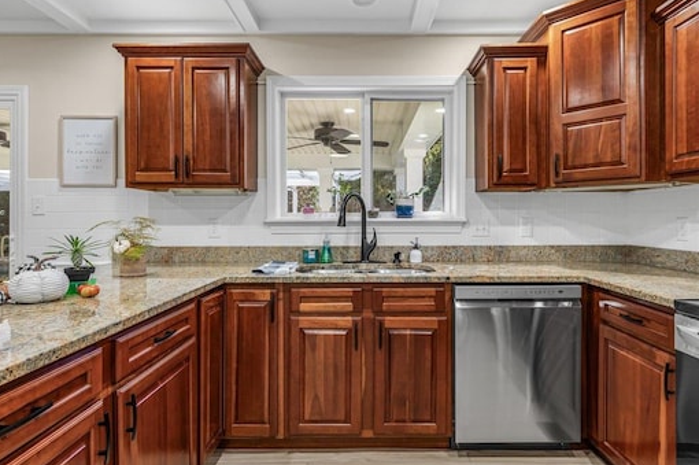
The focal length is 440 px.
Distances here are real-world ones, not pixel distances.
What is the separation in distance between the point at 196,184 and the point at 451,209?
171 cm

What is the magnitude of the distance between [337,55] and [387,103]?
478mm

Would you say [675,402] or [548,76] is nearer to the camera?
[675,402]

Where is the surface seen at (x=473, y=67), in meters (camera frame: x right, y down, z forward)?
(0.83, -1.10, 2.96)

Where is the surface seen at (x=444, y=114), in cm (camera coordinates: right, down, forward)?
(68, -84, 315)

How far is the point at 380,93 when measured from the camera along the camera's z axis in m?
3.15

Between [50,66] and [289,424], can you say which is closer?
[289,424]

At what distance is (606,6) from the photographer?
2.30 m

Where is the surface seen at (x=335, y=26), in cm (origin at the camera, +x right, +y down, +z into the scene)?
(-9, -140, 302)

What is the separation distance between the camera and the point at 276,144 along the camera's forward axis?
3.13m

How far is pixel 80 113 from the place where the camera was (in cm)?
313

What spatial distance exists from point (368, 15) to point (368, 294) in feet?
6.08

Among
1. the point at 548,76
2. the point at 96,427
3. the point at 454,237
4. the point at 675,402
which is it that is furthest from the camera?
the point at 454,237

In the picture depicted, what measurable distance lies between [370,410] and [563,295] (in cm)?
120

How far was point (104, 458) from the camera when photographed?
1306mm

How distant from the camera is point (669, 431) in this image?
1.70 m

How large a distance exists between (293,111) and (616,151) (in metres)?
2.08

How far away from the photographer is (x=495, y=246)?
10.1 ft

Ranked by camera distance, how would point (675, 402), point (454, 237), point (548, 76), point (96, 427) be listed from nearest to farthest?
1. point (96, 427)
2. point (675, 402)
3. point (548, 76)
4. point (454, 237)

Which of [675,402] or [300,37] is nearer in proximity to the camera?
[675,402]

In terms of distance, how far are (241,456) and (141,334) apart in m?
1.22

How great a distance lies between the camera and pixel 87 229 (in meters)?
3.11

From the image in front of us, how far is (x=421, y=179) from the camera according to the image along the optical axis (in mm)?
3221
